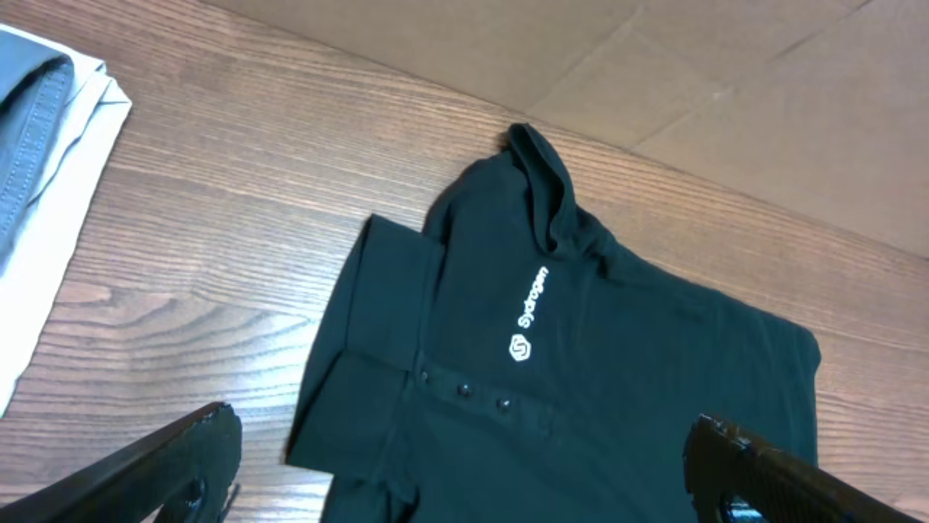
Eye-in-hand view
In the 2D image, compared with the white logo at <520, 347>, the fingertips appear lower.
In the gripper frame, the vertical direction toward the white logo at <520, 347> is down.
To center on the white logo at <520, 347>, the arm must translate right.
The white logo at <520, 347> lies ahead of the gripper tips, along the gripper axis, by 29 centimetres.
